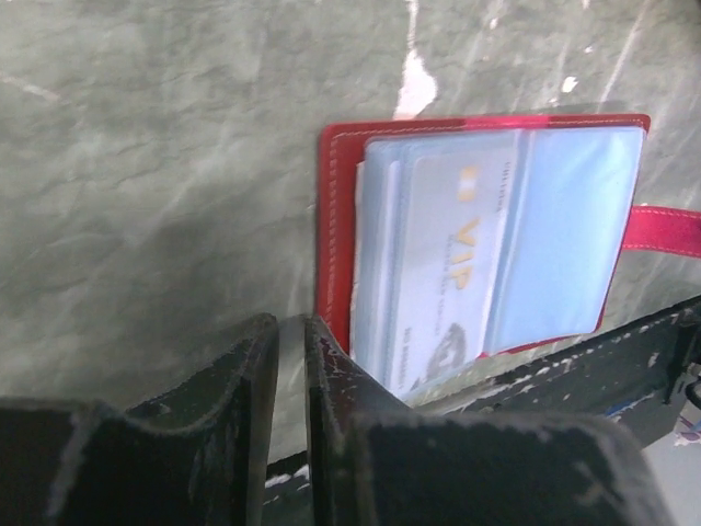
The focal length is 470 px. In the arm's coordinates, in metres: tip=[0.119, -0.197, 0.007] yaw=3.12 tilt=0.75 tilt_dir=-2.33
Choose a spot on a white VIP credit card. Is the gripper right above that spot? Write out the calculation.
White VIP credit card: pixel (459, 167)
Where the gripper would land: (281, 314)
Offset right in the picture ≈ 0.055 m
Offset up in the picture ≈ 0.046 m
Picture right, in the arm's axes = (cos(yaw), sin(yaw)) = (cos(3.12), sin(3.12)) = (-1.000, 0.022)
Picture up, in the arm's axes = (-sin(yaw), cos(yaw)) = (-0.022, -1.000)
Move = offset right × picture right + offset up × picture up = 0.055 × (-1.000, 0.022) + 0.046 × (-0.022, -1.000) = (-0.056, -0.045) m
New position = tip + move = (0.119, -0.197) + (-0.056, -0.045) = (0.063, -0.242) m
Length of the move = √((-0.056)² + (-0.045)²) = 0.072 m
Lined up (within 0.02 m)? 0.072 ≥ 0.02, so no
